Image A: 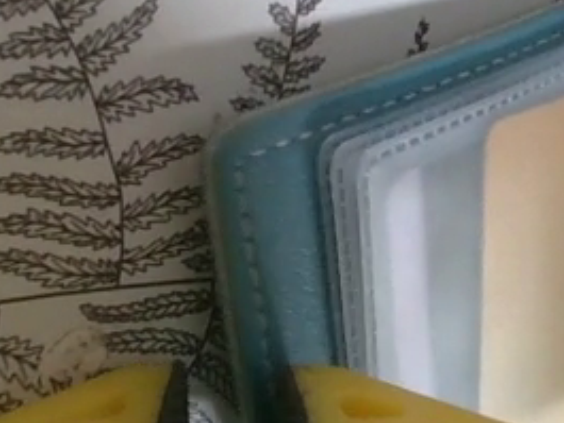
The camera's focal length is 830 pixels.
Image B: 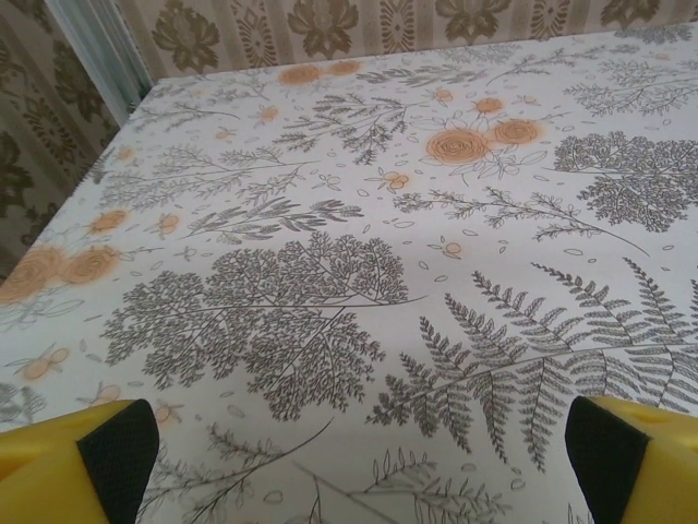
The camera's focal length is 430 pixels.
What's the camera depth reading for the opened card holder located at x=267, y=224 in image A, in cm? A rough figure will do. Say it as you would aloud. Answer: nine centimetres
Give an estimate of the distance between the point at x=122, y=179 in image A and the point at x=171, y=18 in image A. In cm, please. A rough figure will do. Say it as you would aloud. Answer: two centimetres
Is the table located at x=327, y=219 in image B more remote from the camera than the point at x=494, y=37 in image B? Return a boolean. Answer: false
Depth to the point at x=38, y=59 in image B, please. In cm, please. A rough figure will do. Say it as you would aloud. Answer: thirty-six centimetres
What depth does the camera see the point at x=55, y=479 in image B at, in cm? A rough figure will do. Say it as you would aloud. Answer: six centimetres
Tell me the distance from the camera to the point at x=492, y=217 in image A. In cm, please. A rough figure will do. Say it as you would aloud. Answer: ten centimetres
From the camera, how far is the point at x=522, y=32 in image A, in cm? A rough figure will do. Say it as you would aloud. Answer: eleven centimetres
